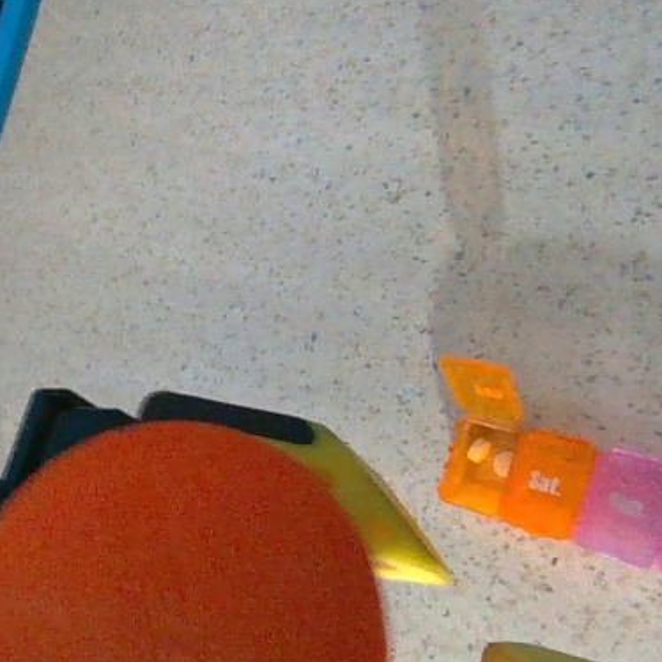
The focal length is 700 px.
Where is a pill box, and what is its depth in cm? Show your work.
Location: (634, 487)
Opposite edges: (611, 555), (644, 456)
Size in the image = √((644 − 611)² + (555 − 456)²) = 104 px
True size ≈ 3.8 cm
Depth = focal length × true size / size in the image = 700 × 3.8 / 104 = 25.6 cm
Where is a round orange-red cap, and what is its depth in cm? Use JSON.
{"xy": [174, 655], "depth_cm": 7.2}
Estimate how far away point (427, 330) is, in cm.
33.7
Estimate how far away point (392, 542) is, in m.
0.136
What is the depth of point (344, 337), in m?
0.366
